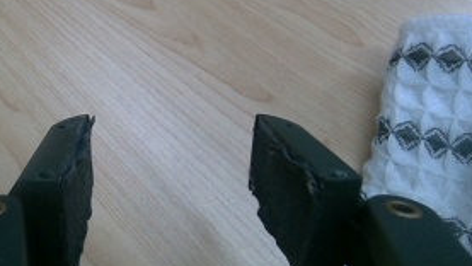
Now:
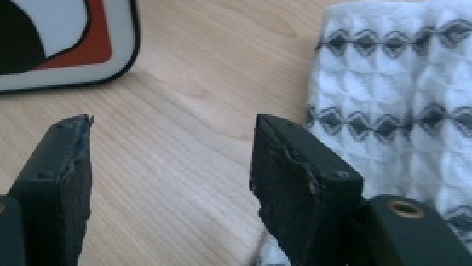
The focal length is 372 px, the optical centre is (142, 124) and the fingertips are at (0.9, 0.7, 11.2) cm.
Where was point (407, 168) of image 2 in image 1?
out of view
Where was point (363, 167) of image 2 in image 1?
[439, 185]
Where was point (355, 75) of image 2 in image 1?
[435, 91]
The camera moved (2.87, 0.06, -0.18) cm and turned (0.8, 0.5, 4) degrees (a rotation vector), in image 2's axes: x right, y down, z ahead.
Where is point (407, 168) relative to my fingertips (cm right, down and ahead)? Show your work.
Same point in image 1: out of view, so can't triangulate
Depth by eye ≈ 13.2 cm
Right of the camera = (x - centre x) · depth / focal length = (407 - 142) · 13.2 / 372 = 9.4 cm
Down from the camera = (y - centre y) · depth / focal length = (168 - 124) · 13.2 / 372 = 1.6 cm
From the fingertips = (right, down, depth) - fingertips = (9.4, 1.6, 13.2) - (0.9, 0.7, 11.2) = (8.5, 0.9, 2.0) cm
If I closed now, would that point be between the fingertips? no
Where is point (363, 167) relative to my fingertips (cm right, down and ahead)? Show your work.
Same point in image 1: (439, 185)
Lens distortion: small
Corrected for the turn = (439, 185) rotated by (-0.8, -0.5, -4) degrees = (438, 169)
Shift in x = 438 - 363 = 75 px
Pixels from centre = 438 - 142 = 296 px
Depth = (focal length · move right - pixels from centre · move ahead) / shift = (372 · 2.87 - 296 · (-0.18)) / 75 = (1067.64 - (-53.28)) / 75 = 1120.92 / 75 = 14.9 cm
Right of the camera ≈ 9.0 cm
Down from the camera ≈ 1.8 cm
From the fingertips = (right, down, depth) - fingertips = (9.0, 1.8, 14.9) - (0.9, 0.7, 11.2) = (8.1, 1.1, 3.7) cm
If I closed now, would that point be between the fingertips? no
